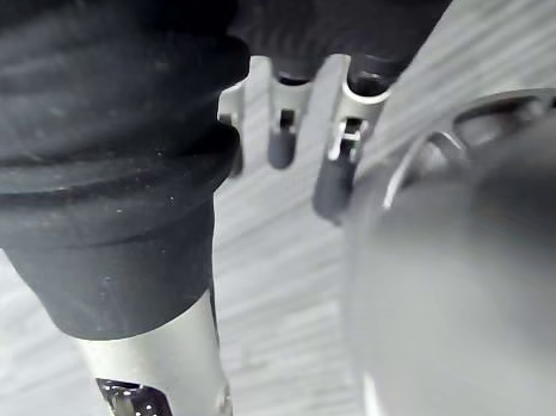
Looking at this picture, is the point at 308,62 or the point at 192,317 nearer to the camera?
the point at 192,317

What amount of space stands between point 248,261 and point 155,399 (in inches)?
21.96

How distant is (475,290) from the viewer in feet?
0.46

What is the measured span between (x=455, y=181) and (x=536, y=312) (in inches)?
2.00

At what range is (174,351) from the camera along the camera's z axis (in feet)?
0.23

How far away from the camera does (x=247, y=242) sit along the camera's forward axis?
627mm

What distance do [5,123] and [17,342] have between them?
1342mm

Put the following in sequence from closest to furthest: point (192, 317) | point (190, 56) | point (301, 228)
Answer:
1. point (190, 56)
2. point (192, 317)
3. point (301, 228)

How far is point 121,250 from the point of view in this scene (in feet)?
0.18

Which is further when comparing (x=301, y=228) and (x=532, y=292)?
(x=301, y=228)

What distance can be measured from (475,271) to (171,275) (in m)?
0.13

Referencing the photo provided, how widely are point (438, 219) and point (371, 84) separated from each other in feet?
0.21

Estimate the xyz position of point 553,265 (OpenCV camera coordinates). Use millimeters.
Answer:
(91, 19, 121)

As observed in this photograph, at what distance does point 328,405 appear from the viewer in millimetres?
566

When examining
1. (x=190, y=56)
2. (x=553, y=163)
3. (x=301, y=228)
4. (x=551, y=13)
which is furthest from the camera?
(x=301, y=228)

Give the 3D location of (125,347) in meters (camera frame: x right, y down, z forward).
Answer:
(-0.029, 0.027, 0.068)

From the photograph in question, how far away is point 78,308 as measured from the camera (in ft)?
0.21

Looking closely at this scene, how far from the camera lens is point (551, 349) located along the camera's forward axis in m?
0.11

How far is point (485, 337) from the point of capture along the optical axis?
130 millimetres

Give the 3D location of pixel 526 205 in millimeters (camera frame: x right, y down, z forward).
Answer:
(70, -1, 102)

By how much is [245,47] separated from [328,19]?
0.133 feet

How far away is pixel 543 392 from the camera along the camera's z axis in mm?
111

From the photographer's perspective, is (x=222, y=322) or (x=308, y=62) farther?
(x=222, y=322)
